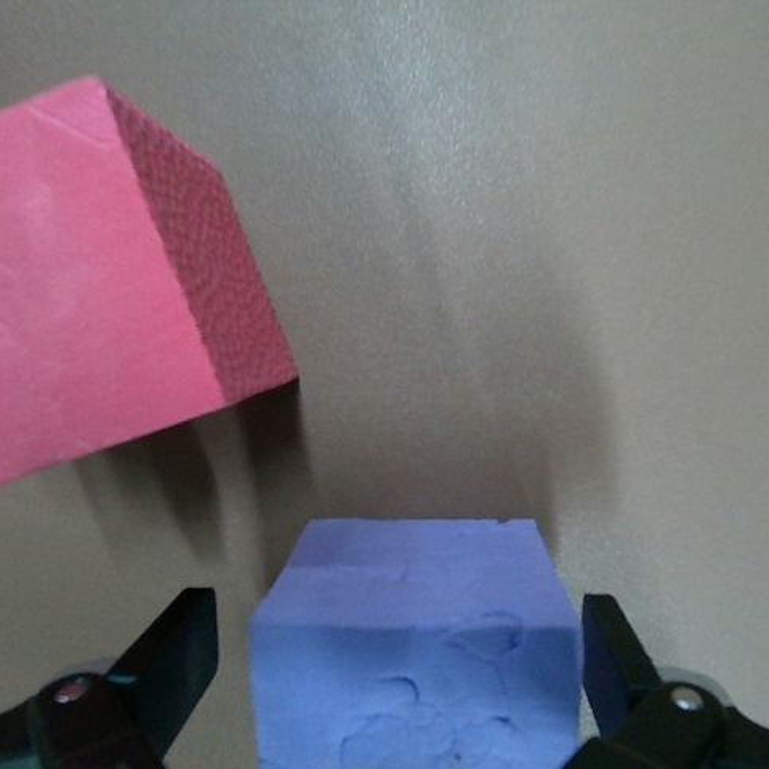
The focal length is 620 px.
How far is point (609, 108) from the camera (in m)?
0.160
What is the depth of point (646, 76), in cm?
16.0
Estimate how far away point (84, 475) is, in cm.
17.0
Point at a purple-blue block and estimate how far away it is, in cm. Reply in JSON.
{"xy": [414, 644], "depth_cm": 11.4}
